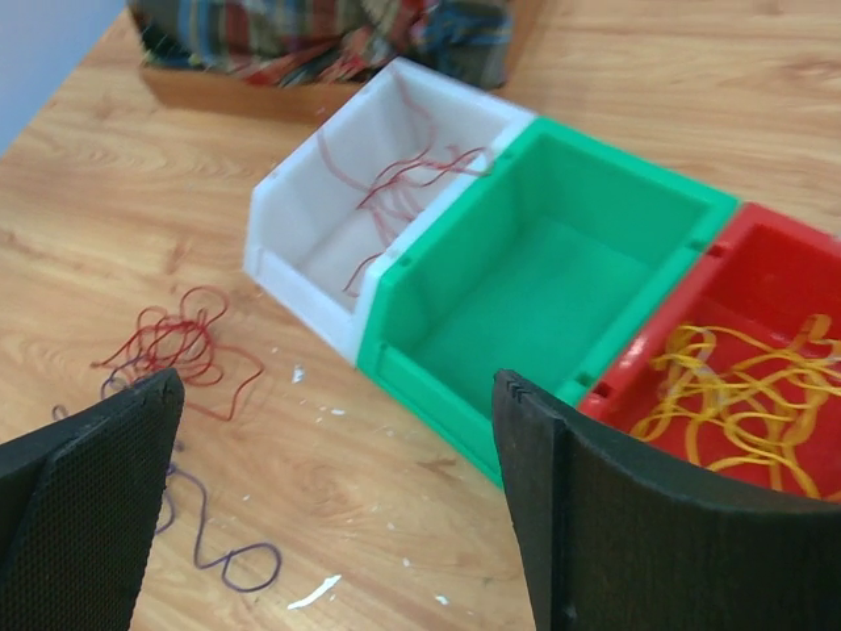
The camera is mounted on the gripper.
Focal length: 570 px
| the red bin located at [807, 263] distance from fingertips | 24.6cm. |
| the white bin located at [295, 250] side-to-side offset from the jaws | Left 4.3cm. |
| forward distance from the jaw tips along the gripper's axis to the green bin located at [597, 199] | 18.9cm. |
| required lateral move for the green bin located at [597, 199] | Right. |
| fingertip plane to the white bin located at [295, 250] | 22.4cm. |
